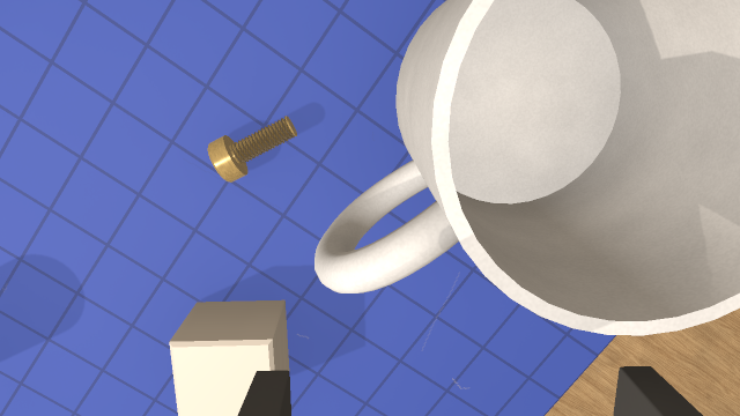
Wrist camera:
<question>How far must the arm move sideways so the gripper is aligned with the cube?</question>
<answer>6.3 centimeters to the left to line up with the cube.</answer>
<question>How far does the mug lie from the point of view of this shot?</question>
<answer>19.2 centimeters.</answer>
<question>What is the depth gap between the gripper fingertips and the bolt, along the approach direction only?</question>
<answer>About 8.2 centimeters.</answer>
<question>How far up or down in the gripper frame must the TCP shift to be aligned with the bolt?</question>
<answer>Estimate: 3.9 centimeters up.</answer>
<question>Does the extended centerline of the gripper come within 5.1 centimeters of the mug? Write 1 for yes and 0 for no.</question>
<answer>0</answer>
